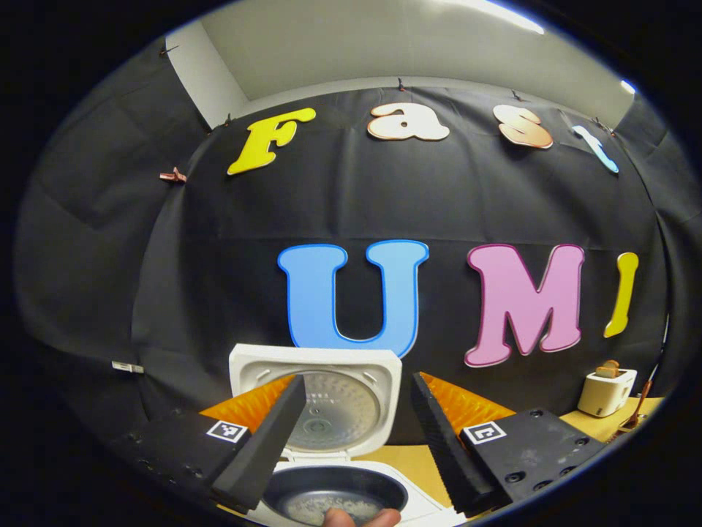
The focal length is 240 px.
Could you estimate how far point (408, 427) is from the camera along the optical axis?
0.43 m

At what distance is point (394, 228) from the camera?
50.0cm

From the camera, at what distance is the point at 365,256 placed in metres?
0.50

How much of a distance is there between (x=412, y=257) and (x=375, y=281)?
0.10m

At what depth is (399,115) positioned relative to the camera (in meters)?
0.58

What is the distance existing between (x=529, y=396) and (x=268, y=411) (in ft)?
2.18

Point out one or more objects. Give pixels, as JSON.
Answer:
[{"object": "open cooker", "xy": [333, 498]}]

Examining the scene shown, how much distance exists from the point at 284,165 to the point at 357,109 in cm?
33.7

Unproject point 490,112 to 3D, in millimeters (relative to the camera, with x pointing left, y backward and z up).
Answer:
(-425, -485, 543)

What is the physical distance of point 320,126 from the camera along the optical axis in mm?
629

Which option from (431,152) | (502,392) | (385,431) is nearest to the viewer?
(385,431)

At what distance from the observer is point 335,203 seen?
1.777ft

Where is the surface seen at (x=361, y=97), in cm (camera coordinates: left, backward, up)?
(-2.9, -63.8, 67.4)

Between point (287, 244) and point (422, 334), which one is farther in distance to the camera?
point (287, 244)

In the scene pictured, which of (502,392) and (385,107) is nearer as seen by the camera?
(502,392)

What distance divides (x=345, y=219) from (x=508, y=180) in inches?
17.17

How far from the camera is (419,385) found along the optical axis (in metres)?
0.12

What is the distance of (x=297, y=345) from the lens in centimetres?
47.6
